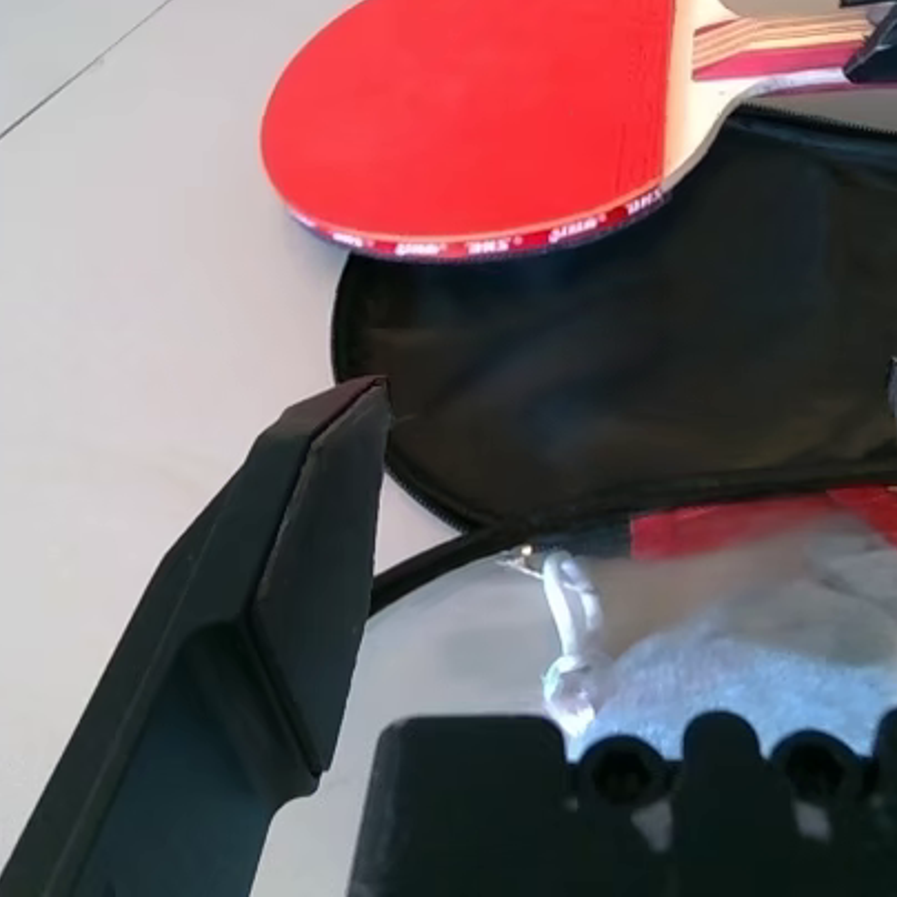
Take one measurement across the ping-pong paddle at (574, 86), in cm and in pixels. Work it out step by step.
Physical size ≈ 21.4 cm
Edges: (267, 164), (862, 15)
Apparent size = √((862 − 267)² + (164 − 15)²) = 613 px
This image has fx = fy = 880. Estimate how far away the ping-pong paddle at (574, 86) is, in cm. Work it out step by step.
Depth = focal length × physical size ÷ apparent size = 880 × 21.4 ÷ 613 = 30.7 cm
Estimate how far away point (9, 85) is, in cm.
41.1
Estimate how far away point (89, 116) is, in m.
0.389
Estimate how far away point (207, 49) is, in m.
0.406
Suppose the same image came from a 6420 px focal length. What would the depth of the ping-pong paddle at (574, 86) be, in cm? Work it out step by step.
Depth = focal length × physical size ÷ apparent size = 6420 × 21.4 ÷ 613 = 224.1 cm
